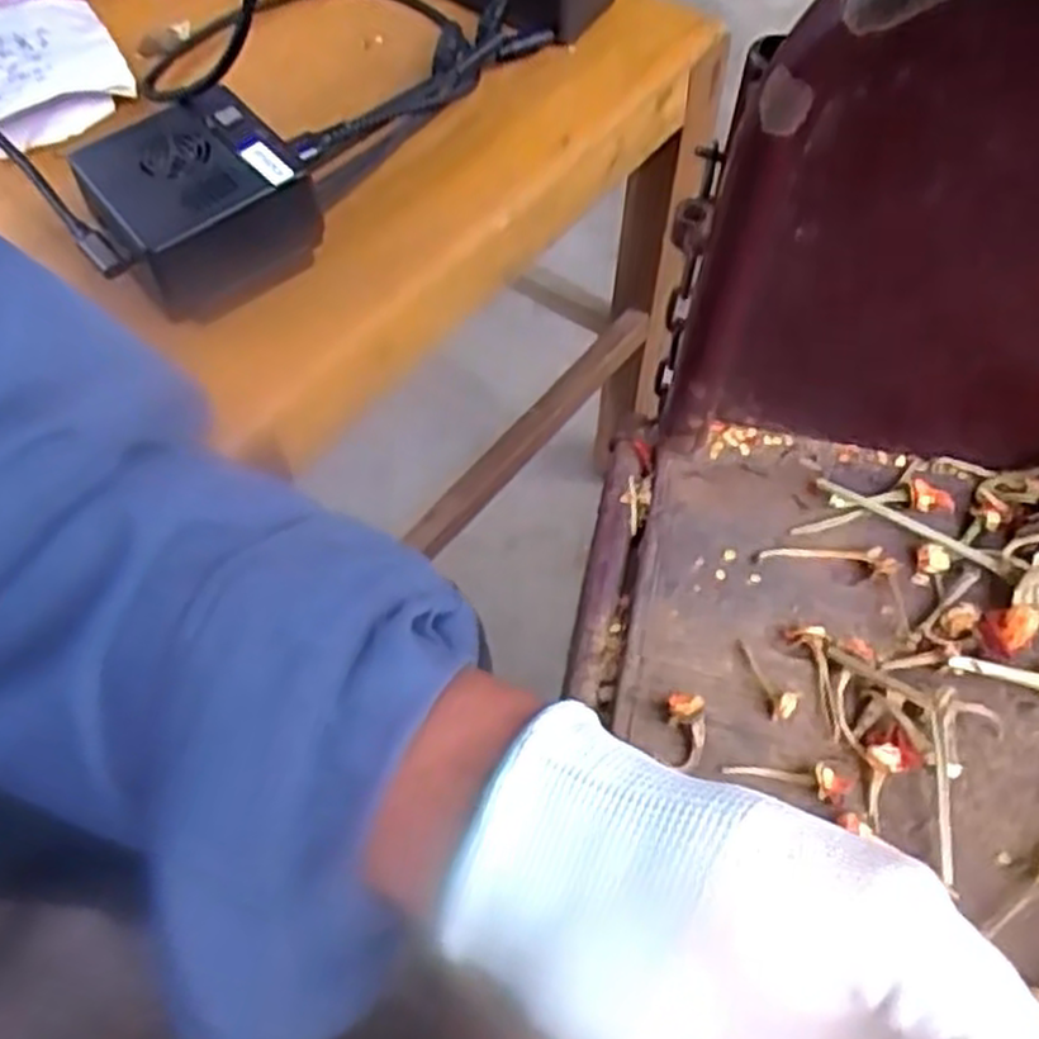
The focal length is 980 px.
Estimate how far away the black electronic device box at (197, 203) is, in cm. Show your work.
Edges: (156, 111), (257, 295)
True size: about 9.0 cm
Size in pixels = sqrt((257 - 156)^2 + (295 - 111)^2) = 210 px
Depth = focal length * true size / size in pixels = 980 * 9.0 / 210 = 42.0 cm
